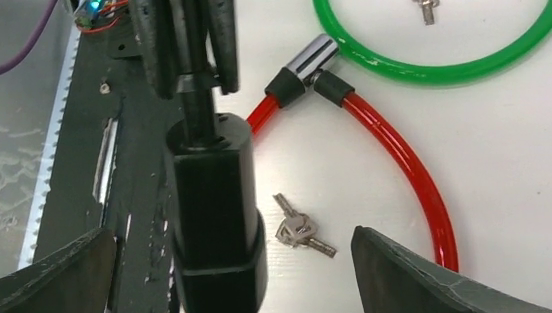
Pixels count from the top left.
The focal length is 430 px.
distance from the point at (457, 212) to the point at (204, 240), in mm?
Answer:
About 217 millimeters.
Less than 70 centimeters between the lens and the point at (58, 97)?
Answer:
yes
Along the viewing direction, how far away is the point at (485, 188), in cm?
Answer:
28.3 centimeters, roughly.
